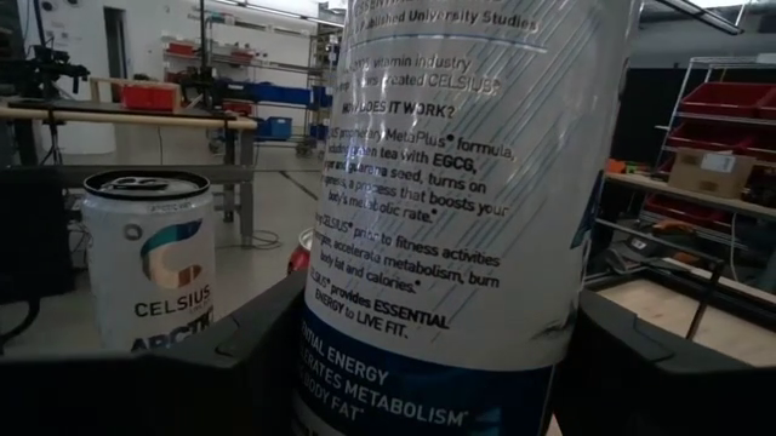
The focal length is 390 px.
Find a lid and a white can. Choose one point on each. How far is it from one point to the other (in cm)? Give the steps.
Lid: at (154, 185), depth ≈ 19.1 cm
White can: at (475, 109), depth ≈ 6.3 cm
Offset in the image plane ≈ 12.9 cm
Depth offset = 19.1 − 6.3 = 12.8 cm
Total distance = √(offset in the image plane² + depth offset²) = √(12.9² + 12.8²) = 18.2 cm
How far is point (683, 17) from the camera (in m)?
4.05
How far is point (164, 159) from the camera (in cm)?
322.2
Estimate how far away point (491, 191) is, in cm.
6.3
